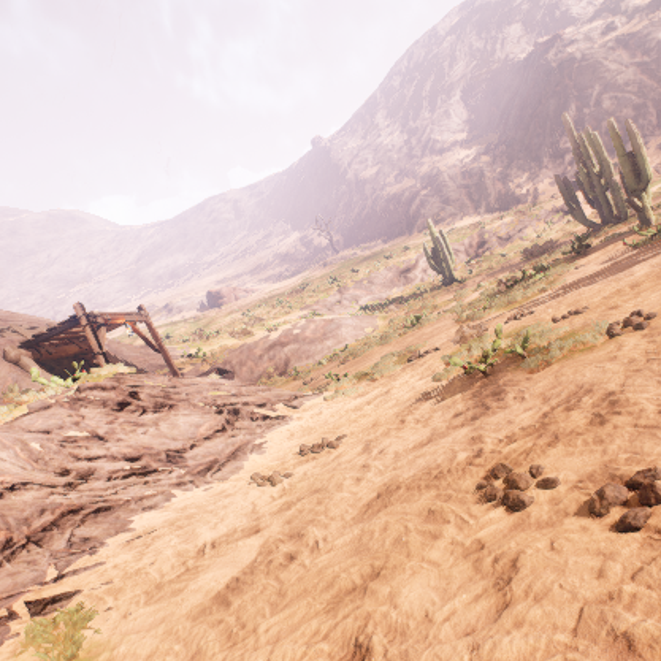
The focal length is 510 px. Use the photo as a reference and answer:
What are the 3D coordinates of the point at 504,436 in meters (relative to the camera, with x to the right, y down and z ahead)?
(1.71, 1.05, 4.81)

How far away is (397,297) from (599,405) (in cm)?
3020

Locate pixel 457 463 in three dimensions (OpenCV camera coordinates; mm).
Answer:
(1214, 1280, 4698)

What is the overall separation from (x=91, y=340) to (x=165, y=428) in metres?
8.12

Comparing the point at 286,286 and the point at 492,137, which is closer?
the point at 286,286

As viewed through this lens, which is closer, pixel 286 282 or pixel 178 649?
pixel 178 649

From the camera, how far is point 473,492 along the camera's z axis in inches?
157

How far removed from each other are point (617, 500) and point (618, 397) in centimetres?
179

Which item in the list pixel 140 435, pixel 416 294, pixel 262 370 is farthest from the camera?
pixel 416 294

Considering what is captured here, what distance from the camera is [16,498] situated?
603cm

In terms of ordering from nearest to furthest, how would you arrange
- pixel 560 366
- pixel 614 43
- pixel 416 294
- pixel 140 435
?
pixel 560 366, pixel 140 435, pixel 416 294, pixel 614 43

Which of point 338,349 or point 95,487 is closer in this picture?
point 95,487

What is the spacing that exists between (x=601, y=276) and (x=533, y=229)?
27249 millimetres

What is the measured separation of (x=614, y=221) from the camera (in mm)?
21228

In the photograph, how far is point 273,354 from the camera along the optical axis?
22452mm

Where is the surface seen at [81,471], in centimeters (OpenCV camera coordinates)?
(-343, 198, 705)

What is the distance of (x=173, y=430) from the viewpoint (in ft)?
28.5

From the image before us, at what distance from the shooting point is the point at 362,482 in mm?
5336

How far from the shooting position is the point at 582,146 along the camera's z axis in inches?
920

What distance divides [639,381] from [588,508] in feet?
7.14

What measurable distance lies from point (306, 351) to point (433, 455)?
17.5m

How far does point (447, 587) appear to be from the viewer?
9.67ft

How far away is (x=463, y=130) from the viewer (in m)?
77.8
